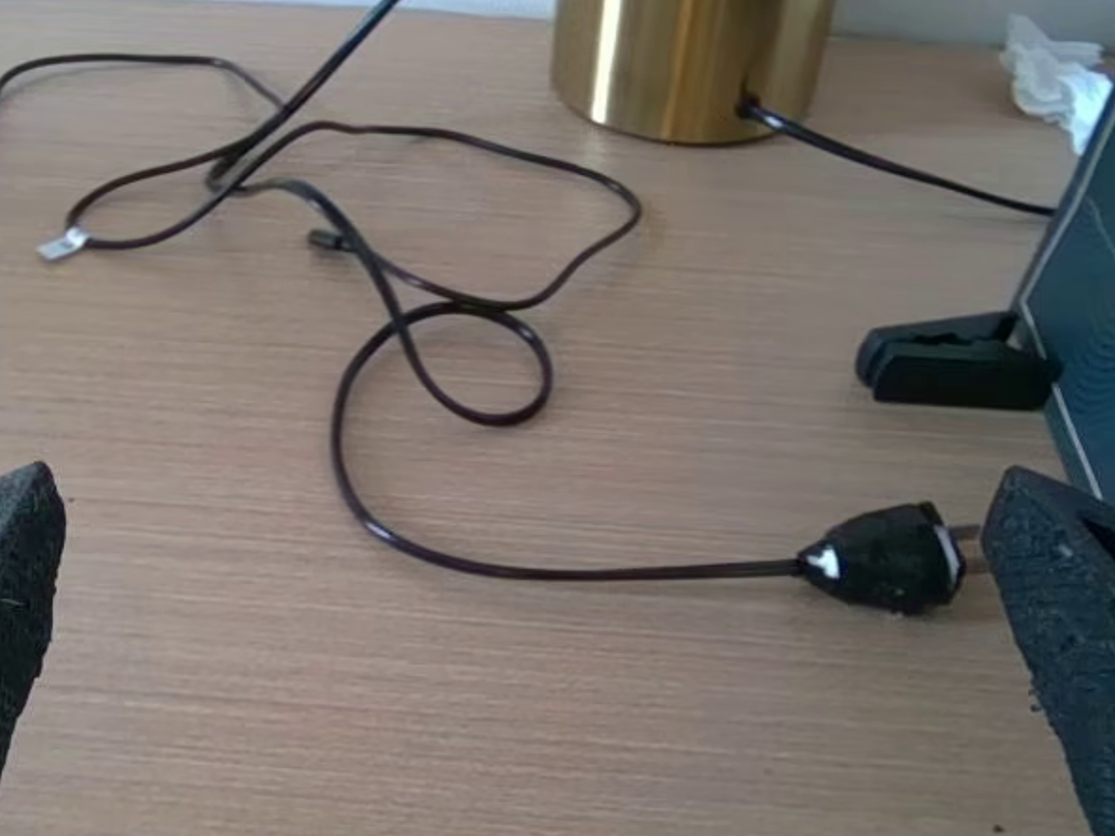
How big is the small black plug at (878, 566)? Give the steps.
True size ≈ 4.3 cm
Edge pixels: (811, 583), (957, 547)
Size in the image = √((957 − 811)² + (583 − 547)²) = 150 px
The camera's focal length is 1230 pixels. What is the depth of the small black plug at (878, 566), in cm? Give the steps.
Depth = focal length × true size ÷ size in the image = 1230 × 4.3 ÷ 150 = 35.3 cm
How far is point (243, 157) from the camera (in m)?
0.537
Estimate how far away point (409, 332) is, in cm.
43.7
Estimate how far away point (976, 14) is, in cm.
62.7
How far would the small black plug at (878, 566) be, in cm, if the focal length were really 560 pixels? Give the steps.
Depth = focal length × true size ÷ size in the image = 560 × 4.3 ÷ 150 = 16.1 cm
